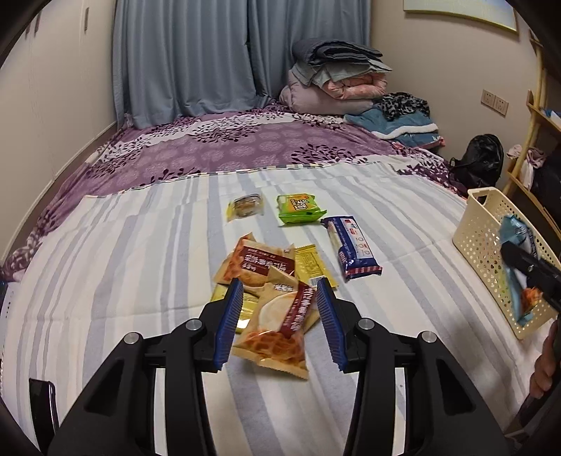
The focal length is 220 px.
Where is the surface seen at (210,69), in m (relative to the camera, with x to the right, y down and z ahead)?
(-0.427, -1.020, 1.042)

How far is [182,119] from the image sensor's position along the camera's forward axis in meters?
1.156

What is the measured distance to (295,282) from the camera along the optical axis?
21.0cm

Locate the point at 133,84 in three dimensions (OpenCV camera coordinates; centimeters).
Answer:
(-91.2, -91.7, 89.2)

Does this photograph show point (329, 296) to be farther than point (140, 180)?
No

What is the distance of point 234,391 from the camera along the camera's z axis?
0.533ft

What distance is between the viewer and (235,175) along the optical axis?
0.626 m

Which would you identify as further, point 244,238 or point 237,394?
point 244,238

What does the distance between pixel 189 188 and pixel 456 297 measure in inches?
25.67

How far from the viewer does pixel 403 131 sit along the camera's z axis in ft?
3.182

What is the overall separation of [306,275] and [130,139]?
1.259m

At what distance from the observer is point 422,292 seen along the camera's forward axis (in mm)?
241

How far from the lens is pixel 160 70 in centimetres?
90.7

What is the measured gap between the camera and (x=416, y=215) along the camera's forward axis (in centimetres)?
37.5

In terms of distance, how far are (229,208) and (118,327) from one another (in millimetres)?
273

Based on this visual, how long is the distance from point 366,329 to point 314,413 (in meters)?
0.152
